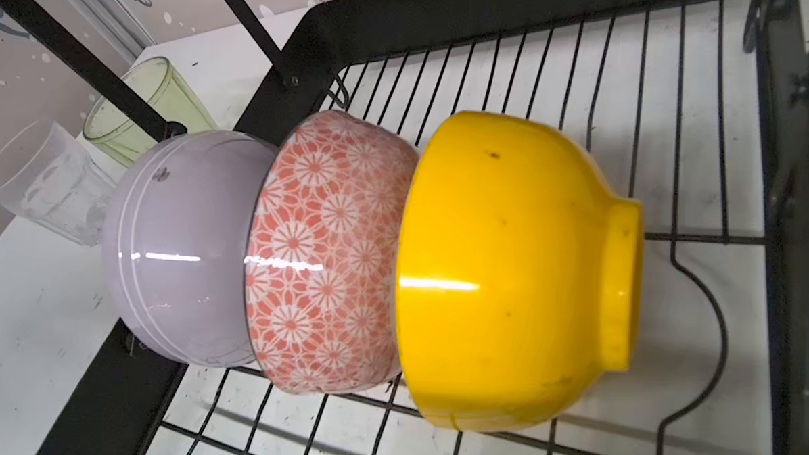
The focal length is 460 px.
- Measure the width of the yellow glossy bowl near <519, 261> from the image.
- About 68 millimetres.
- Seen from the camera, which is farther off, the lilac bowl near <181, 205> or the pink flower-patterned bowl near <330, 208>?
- Probably the lilac bowl.
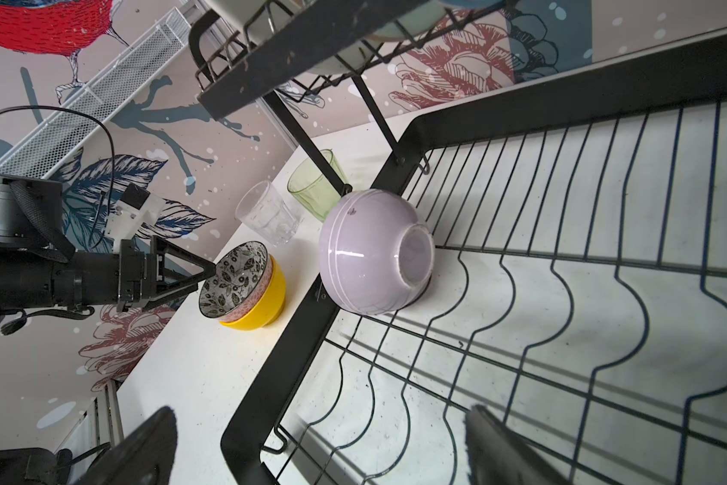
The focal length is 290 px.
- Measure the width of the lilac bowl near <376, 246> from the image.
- About 99 millimetres.
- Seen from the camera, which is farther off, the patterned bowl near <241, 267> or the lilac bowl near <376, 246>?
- Probably the patterned bowl.
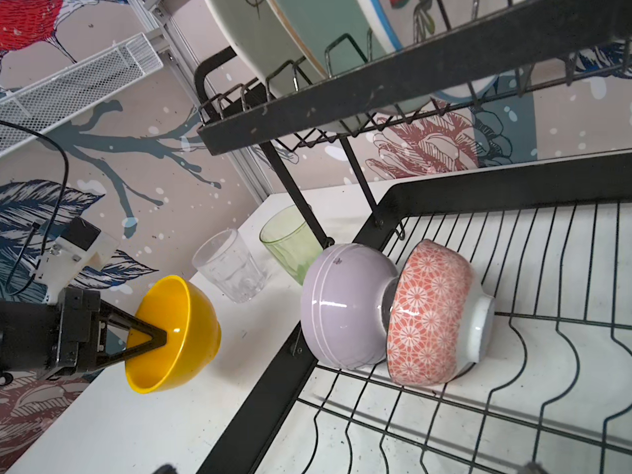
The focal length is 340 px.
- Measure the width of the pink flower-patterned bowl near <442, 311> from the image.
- About 73 millimetres.
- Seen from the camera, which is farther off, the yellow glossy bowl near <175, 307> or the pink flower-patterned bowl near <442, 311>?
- Probably the yellow glossy bowl.
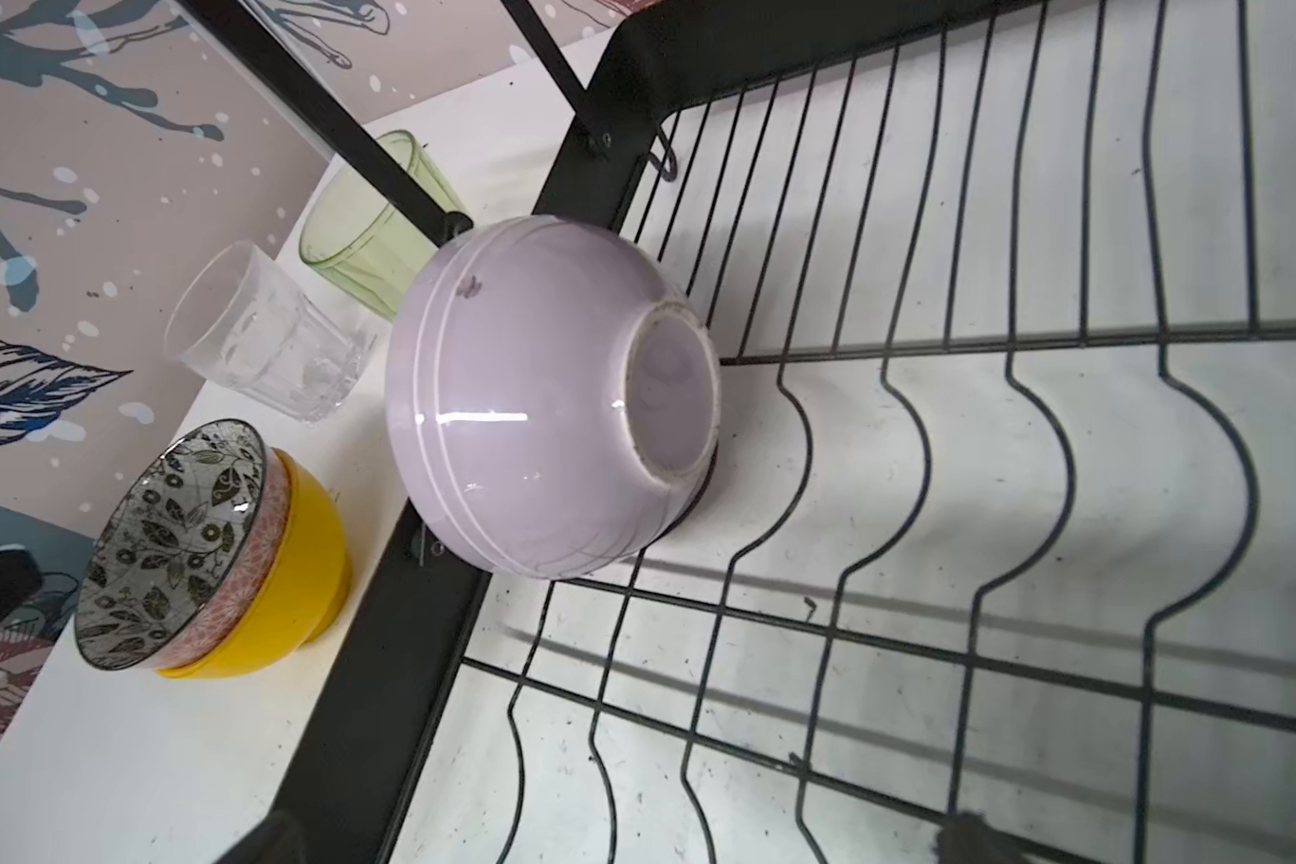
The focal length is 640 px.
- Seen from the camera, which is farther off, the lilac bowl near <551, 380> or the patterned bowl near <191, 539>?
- Probably the patterned bowl.
